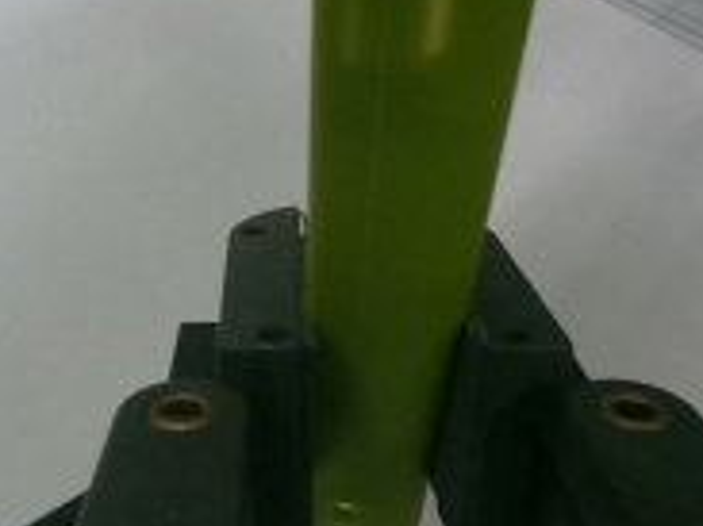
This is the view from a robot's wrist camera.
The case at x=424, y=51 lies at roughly 6.4 cm from the camera.
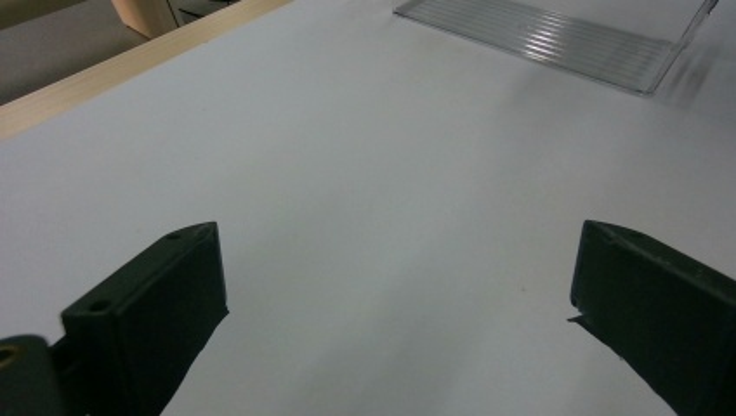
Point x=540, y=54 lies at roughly 33.6 cm from the camera.
